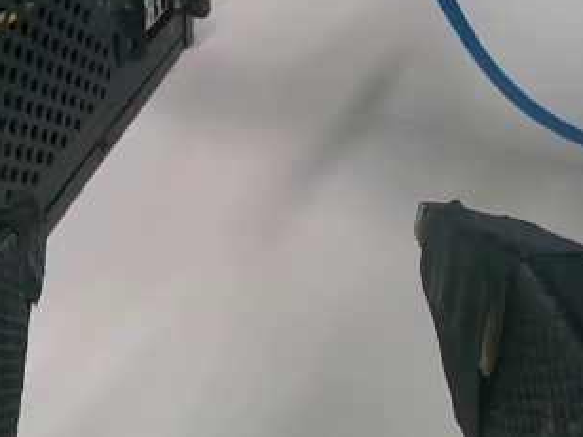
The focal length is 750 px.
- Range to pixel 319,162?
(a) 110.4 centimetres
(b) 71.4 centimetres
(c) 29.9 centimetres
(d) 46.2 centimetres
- (c)
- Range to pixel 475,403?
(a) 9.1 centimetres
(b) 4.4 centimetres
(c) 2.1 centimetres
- (a)
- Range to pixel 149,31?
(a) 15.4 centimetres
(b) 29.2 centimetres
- (b)
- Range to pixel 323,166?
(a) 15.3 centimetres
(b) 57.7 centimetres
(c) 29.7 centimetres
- (c)
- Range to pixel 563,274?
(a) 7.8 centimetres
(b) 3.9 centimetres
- (a)
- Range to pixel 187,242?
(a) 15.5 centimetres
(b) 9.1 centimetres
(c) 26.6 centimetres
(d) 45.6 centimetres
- (c)
